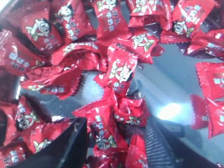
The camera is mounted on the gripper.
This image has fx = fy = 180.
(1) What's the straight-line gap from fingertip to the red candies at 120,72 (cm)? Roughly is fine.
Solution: approximately 4 cm
